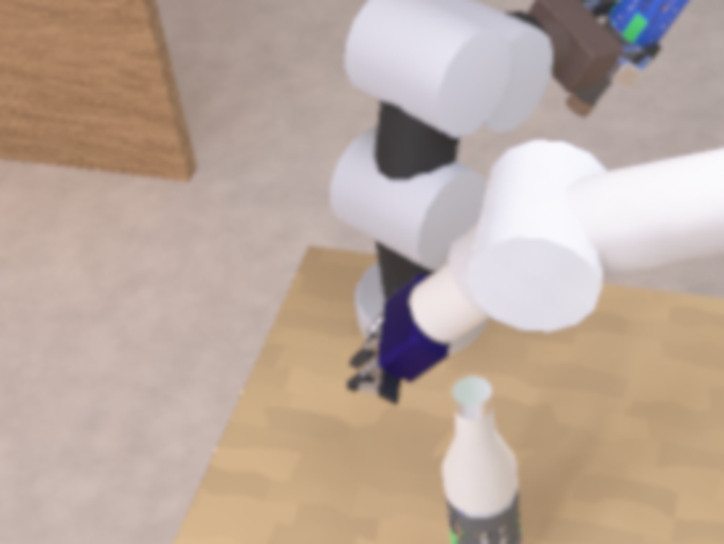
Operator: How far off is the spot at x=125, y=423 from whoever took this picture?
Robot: about 2.67m
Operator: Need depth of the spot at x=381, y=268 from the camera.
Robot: about 1.58m
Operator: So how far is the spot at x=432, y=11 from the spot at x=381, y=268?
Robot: about 0.27m
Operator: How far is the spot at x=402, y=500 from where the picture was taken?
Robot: about 1.48m
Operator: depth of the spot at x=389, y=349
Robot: about 1.38m
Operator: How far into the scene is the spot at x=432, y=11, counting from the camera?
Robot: about 1.44m
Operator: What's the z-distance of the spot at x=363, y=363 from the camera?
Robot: about 1.47m
